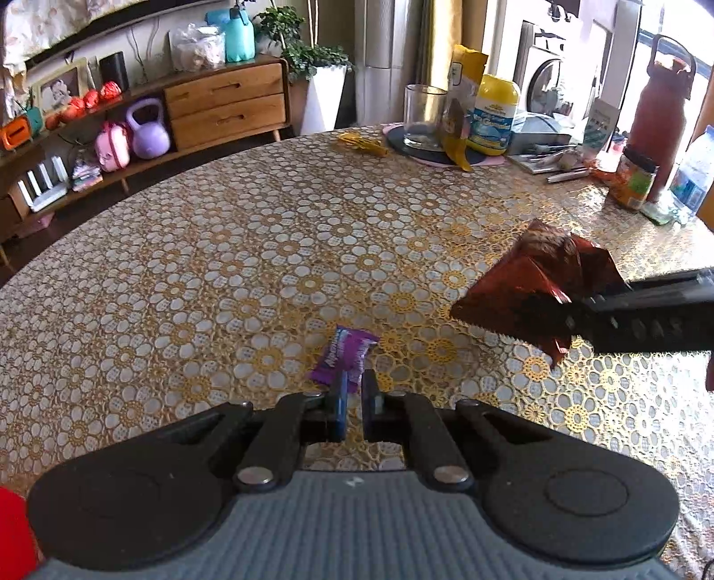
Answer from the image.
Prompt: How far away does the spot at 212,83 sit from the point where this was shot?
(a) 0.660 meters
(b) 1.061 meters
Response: (b)

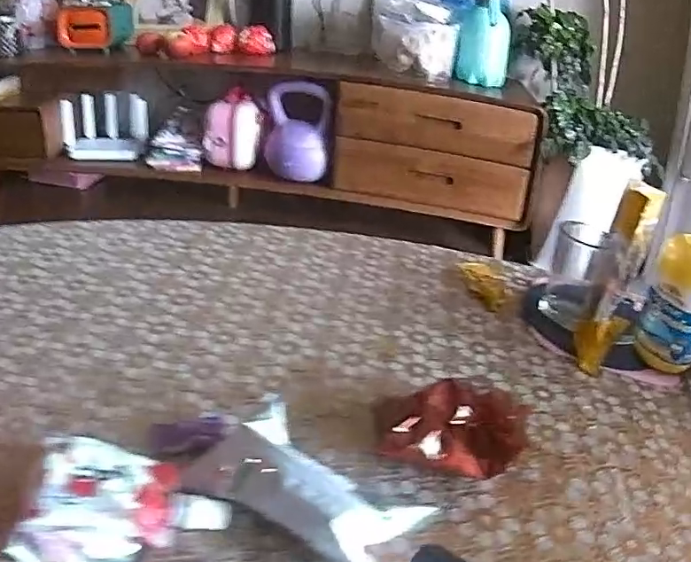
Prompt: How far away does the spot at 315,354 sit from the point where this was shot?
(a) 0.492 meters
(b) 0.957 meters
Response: (a)

